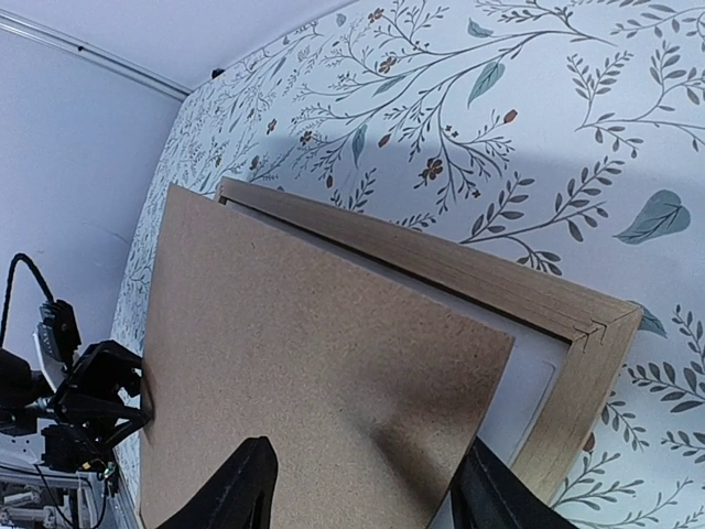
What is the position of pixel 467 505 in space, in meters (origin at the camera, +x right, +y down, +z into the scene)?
(0.028, 0.060, 0.077)

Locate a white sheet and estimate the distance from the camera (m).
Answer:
(540, 376), 0.115 m

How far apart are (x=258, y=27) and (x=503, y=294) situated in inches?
19.47

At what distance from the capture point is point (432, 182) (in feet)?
0.63

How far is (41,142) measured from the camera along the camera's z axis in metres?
0.57

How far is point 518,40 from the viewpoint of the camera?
0.564 feet

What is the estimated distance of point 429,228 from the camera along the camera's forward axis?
0.615 feet

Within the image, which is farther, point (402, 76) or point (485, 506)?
point (402, 76)

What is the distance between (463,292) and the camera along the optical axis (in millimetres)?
139

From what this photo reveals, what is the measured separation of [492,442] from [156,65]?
842 millimetres

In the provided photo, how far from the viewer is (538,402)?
0.370 feet

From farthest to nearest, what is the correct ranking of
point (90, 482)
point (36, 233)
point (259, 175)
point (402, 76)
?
point (90, 482)
point (36, 233)
point (259, 175)
point (402, 76)

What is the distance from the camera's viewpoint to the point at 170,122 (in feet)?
2.46

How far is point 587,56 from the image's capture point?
5.54 inches

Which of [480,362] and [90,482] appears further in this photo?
[90,482]

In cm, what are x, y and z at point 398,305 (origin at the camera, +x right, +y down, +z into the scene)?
(1.2, 1.2, 10.2)

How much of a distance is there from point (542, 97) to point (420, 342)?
0.462 ft

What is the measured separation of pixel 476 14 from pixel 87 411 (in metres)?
0.43
